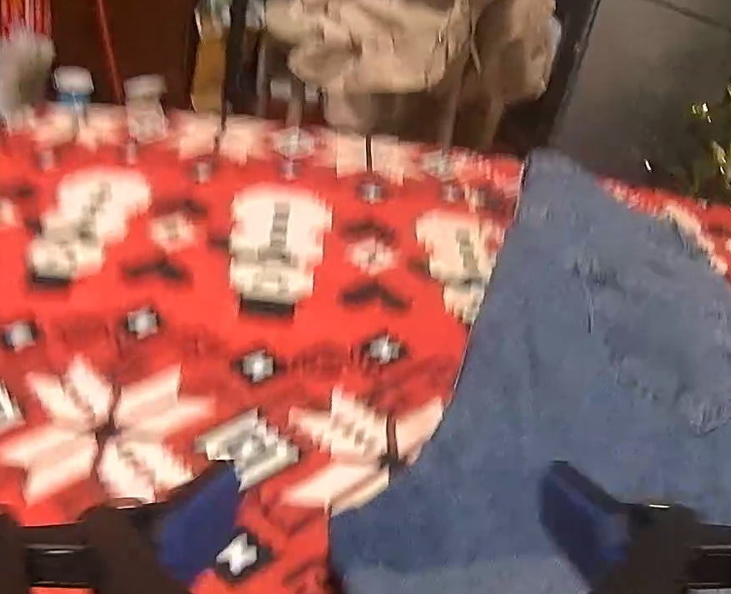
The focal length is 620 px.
Query: Let me know whether the spot at column 454, row 166 is farther from the camera than 29 in. Write 1 for yes and 0 for no.
Result: 0
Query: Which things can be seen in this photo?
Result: The photo shows a red patterned cloth, a piece of blue denim, a bundle of beige fabric in the background, some greenery at the right edge and two gripper fingers.
Query: Give me the range from the camera to the red patterned cloth at column 102, row 330.
Result: ~12.1 in
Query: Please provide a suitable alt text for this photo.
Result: A slightly blurred view from a gripper shows blue denim fabric lying on a red cloth with a festive pattern.
Query: What's the as-the-crow-flies distance from the point at column 419, row 13 to the red patterned cloth at column 102, row 330?
Result: ~38.2 in
Query: Which has the larger depth value, the spot at column 142, row 574 or the point at column 419, row 13?
Result: the point at column 419, row 13
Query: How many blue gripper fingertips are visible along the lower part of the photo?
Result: Two blue gripper fingertips are visible.
